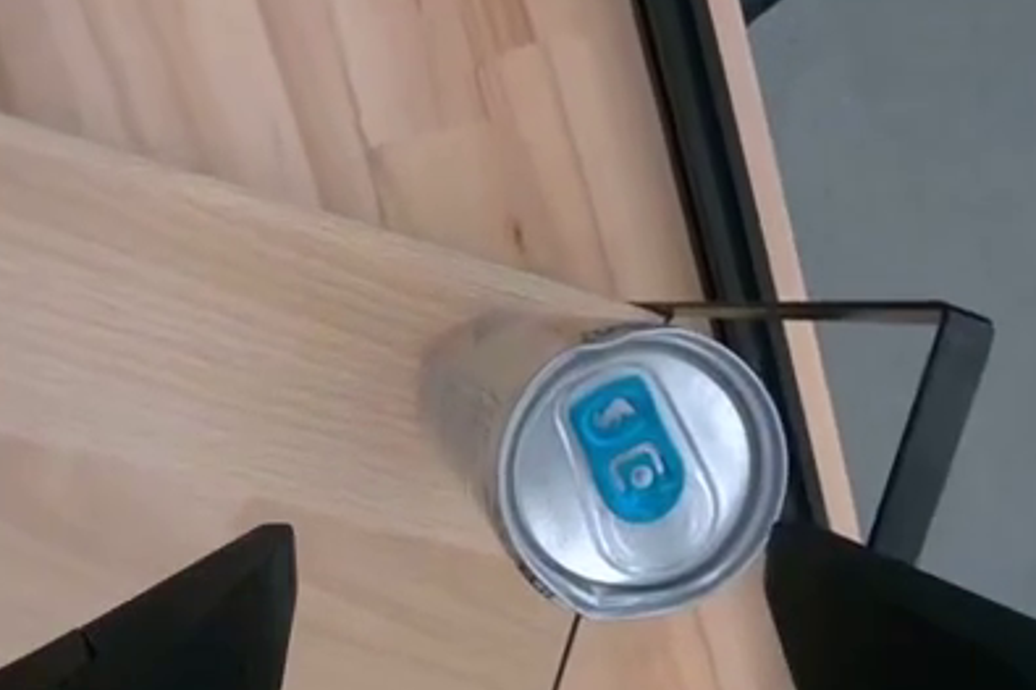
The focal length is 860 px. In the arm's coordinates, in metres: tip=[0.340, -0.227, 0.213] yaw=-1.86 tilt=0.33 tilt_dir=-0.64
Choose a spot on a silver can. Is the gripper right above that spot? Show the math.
Silver can: pixel (638, 465)
Spot straight below the gripper: (492, 501)
Gap right in the image ≈ 0.026 m
Gap up in the image ≈ 0.006 m
Image right, in the arm's axes = (cos(yaw), sin(yaw)) = (cos(-1.86), sin(-1.86)) = (-0.285, -0.958)
Image up, in the arm's axes = (-sin(yaw), cos(yaw)) = (0.958, -0.285)
Move = gap right × image right + gap up × image up = 0.026 × (-0.285, -0.958) + 0.006 × (0.958, -0.285) = (-0.002, -0.027) m
New position = tip + move = (0.340, -0.227) + (-0.002, -0.027) = (0.338, -0.254) m
Distance to move = √((-0.002)² + (-0.027)²) = 0.027 m
Lined up (within 0.02 m)? 0.027 ≥ 0.02, so no
